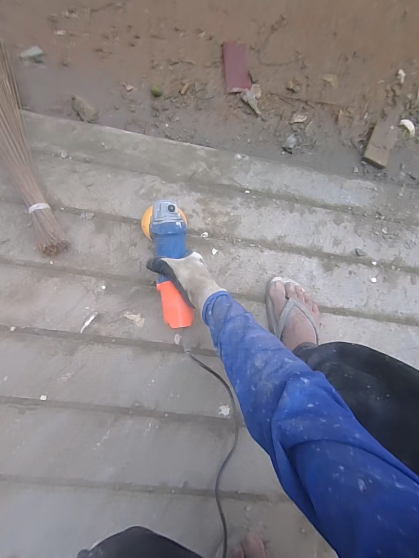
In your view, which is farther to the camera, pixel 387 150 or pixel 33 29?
pixel 387 150

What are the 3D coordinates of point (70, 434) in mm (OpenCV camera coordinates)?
(-248, 278, 527)

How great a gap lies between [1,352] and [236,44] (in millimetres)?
850

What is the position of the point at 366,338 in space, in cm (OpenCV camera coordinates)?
(34.9, 13.3, 65.8)

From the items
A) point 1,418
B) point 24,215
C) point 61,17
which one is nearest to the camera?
point 1,418

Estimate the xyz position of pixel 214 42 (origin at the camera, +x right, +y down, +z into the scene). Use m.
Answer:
(0.013, -0.578, 0.723)

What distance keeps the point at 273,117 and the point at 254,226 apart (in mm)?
303

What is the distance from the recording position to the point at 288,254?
26.58 inches

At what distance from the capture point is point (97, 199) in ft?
2.078

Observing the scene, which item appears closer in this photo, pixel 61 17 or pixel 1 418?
pixel 1 418

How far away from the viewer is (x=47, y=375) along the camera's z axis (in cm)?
54.5

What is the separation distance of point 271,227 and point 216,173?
180mm

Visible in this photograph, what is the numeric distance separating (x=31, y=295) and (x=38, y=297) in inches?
0.56

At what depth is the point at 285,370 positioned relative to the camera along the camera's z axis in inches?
13.49

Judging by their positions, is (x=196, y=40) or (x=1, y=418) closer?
(x=1, y=418)

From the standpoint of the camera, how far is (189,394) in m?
0.581

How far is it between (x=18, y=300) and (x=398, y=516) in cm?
62.4

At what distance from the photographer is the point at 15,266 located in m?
0.574

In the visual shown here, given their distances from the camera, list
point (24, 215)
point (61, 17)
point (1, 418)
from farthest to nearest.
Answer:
point (61, 17) > point (24, 215) > point (1, 418)

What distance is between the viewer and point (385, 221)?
0.730 meters

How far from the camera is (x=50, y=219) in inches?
22.79

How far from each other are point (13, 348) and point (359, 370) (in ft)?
1.922

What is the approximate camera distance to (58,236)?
0.563 m
